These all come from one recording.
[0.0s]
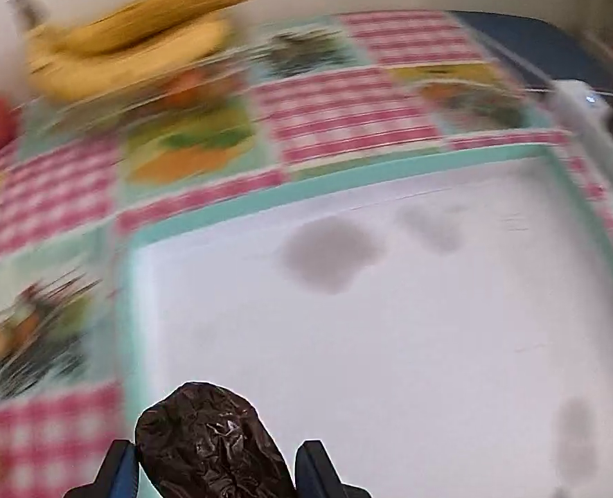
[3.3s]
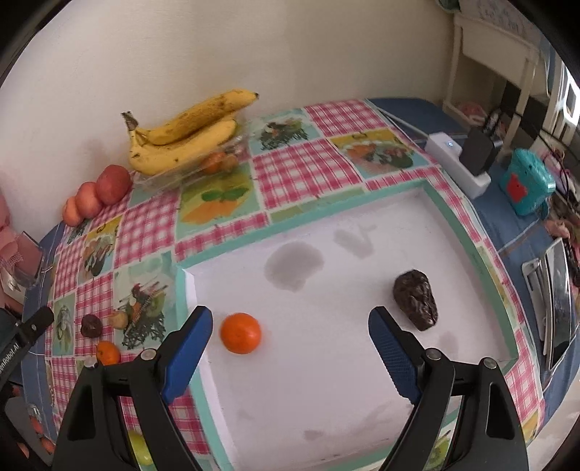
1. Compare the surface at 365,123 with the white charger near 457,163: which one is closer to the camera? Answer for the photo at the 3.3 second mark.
the white charger near 457,163
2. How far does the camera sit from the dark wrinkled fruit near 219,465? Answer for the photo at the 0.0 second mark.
9.6 centimetres
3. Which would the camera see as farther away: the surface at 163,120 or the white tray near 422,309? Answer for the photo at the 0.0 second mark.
the surface at 163,120
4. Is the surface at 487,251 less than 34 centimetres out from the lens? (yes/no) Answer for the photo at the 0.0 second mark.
yes
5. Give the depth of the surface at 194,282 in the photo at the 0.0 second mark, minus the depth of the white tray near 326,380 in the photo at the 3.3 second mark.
8.2 centimetres
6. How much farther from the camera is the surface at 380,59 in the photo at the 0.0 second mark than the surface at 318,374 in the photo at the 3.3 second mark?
21.8 centimetres
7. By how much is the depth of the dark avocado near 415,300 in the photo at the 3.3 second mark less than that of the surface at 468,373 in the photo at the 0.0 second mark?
5.2 centimetres
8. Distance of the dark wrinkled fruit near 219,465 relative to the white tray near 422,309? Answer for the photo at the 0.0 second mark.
16.3 centimetres
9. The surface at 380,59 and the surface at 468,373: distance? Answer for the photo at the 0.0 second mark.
30.7 centimetres
